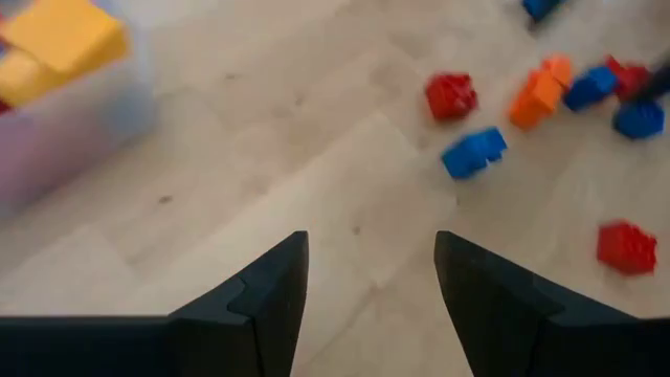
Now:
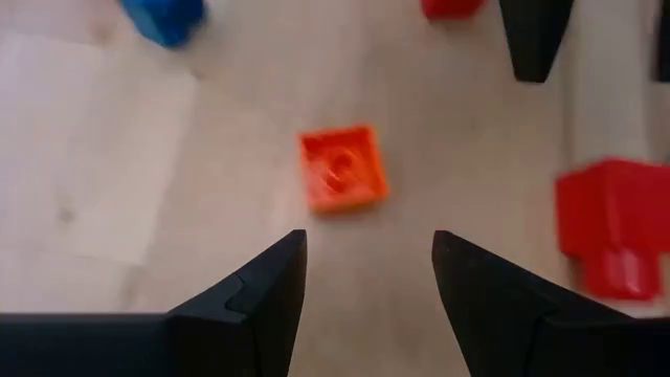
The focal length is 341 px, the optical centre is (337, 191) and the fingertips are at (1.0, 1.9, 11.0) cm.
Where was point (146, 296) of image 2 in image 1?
[370, 312]
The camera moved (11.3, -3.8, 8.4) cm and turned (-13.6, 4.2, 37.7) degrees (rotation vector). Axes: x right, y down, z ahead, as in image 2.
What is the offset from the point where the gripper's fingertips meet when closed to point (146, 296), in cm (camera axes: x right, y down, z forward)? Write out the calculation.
Match in image 1: (370, 312)
Lens distortion: small
With the camera's turn undone = (370, 312) rotated by (13.6, -4.2, -37.7) degrees = (384, 197)
Shift in x = 384 - 146 = 238 px
Pixels from centre = 384 - 337 = 47 px
Depth = (focal length * move right - pixels from centre * move ahead) / shift = (341 * 11.3 - 47 * 8.4) / 238 = (3853.3 - 394.8) / 238 = 3458.5 / 238 = 14.5 cm
Right of the camera ≈ -8.3 cm
Down from the camera ≈ 4.5 cm
From the fingertips = (right, down, depth) - fingertips = (-8.3, 4.5, 14.5) - (1.0, 1.9, 11.0) = (-9.3, 2.6, 3.5) cm
Would the fingertips close on that exact spot? no
